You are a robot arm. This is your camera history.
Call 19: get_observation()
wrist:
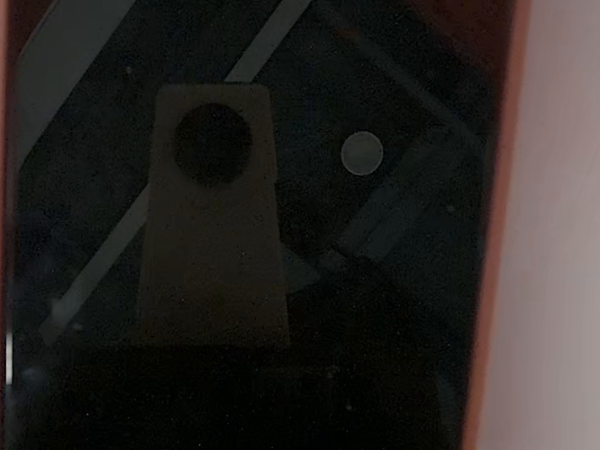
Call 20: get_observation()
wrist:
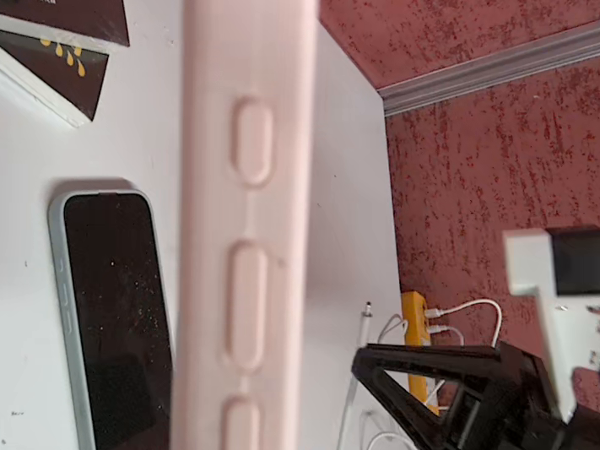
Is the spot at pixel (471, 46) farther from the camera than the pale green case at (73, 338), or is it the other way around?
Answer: The spot at pixel (471, 46) is deeper.
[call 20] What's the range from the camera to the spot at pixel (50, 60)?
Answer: Close to 282mm.
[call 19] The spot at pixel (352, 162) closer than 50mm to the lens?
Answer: No.
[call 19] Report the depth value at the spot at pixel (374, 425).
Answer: About 88mm from the camera.
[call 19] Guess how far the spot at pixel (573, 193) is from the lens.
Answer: Close to 100mm.
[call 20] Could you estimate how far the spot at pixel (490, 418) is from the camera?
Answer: It's about 319mm away.
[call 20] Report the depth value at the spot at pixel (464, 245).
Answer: Estimated at 872mm.
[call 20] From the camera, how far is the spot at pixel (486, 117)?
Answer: Somewhere near 897mm.
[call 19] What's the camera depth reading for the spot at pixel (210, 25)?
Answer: It's about 80mm away.
